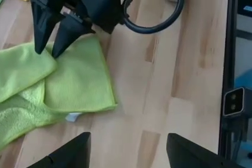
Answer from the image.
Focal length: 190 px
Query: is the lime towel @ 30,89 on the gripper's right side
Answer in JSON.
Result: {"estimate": false}
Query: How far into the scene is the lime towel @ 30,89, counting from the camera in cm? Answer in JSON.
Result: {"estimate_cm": 31.5}
